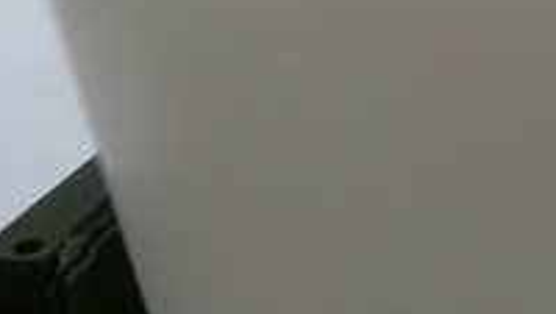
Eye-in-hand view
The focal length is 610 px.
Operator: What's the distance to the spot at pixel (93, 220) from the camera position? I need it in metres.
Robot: roughly 0.078 metres
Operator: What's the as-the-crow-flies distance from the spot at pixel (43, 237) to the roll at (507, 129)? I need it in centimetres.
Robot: roughly 5.3 centimetres
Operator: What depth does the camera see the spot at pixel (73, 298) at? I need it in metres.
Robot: roughly 0.073 metres
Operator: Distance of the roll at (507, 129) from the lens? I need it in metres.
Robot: roughly 0.052 metres
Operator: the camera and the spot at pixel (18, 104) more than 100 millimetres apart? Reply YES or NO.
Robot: YES
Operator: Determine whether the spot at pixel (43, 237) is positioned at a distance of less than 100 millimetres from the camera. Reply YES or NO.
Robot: YES
